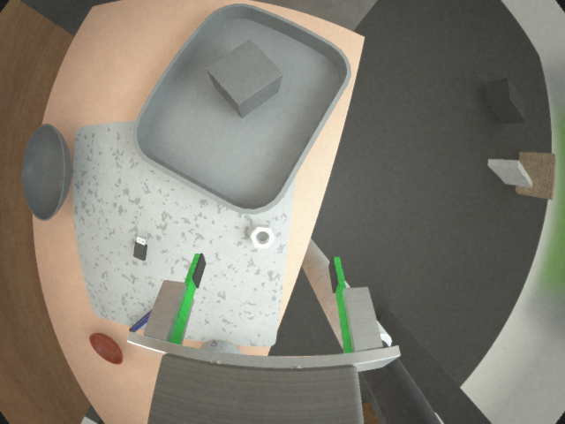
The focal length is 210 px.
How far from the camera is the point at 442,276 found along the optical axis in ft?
4.182

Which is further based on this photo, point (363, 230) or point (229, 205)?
point (363, 230)

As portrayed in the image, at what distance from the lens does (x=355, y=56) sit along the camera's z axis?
9.52 inches

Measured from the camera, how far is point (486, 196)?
121.7cm

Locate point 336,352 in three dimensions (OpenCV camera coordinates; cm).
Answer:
(38.4, 99.0, 126.5)

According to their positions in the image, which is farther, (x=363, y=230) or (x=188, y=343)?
(x=363, y=230)

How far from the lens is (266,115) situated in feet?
0.791

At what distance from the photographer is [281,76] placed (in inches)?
7.33

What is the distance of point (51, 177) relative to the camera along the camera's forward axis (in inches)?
8.15

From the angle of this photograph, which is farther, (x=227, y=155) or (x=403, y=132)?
(x=403, y=132)

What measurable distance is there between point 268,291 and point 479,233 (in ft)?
6.411

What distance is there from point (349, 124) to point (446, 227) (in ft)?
3.252

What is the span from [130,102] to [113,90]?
0.149ft

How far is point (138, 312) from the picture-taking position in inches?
10.63

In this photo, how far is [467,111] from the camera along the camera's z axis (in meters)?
1.064

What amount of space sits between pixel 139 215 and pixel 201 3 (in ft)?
1.083

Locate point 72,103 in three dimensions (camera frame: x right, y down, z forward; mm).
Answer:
(-342, -177, 197)

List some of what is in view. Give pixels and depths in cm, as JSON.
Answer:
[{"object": "nut", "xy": [259, 242], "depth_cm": 26.4}, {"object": "cube", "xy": [245, 78], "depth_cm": 18.0}, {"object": "plug", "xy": [140, 248], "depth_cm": 24.6}, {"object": "pen", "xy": [140, 322], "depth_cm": 26.3}, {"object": "tray", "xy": [227, 140], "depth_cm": 24.1}, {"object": "bowl", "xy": [48, 172], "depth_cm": 20.4}]
